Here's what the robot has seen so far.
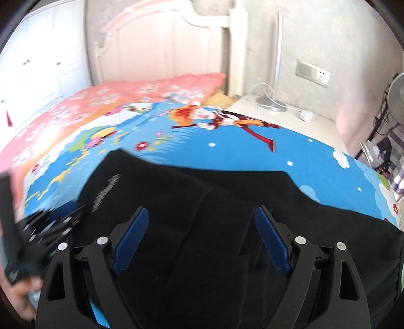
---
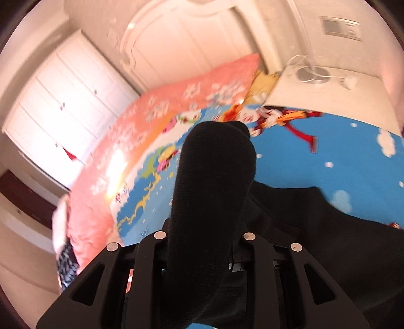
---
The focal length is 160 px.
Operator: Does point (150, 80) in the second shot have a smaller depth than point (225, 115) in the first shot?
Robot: no
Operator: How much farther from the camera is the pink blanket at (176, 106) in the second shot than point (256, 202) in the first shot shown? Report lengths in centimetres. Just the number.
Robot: 62.0
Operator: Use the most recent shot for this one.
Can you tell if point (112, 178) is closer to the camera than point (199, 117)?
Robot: no
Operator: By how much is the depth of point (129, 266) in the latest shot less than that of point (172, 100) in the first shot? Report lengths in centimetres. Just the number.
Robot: 49.2
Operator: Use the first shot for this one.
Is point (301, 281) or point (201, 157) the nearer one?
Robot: point (301, 281)
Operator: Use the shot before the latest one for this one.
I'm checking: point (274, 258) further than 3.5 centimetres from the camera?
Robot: yes
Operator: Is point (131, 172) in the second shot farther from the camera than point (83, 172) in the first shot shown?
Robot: yes
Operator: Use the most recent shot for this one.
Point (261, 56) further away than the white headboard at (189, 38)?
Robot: no
